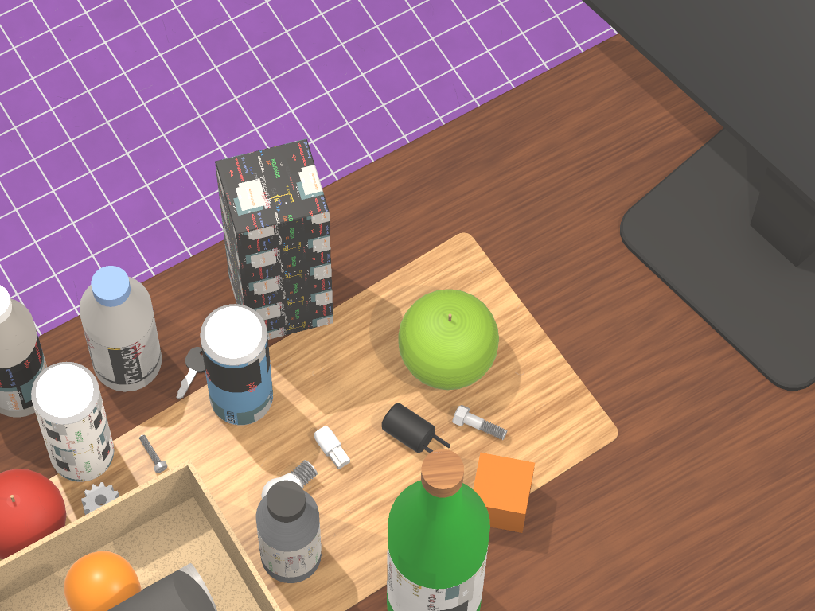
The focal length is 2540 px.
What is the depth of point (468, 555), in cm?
186.5
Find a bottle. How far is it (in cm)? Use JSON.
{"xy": [437, 541], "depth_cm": 184.5}
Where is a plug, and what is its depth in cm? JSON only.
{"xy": [410, 429], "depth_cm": 208.9}
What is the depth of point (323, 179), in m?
3.236
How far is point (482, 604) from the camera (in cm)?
205.4
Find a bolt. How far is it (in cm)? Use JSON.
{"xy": [153, 455], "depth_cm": 209.5}
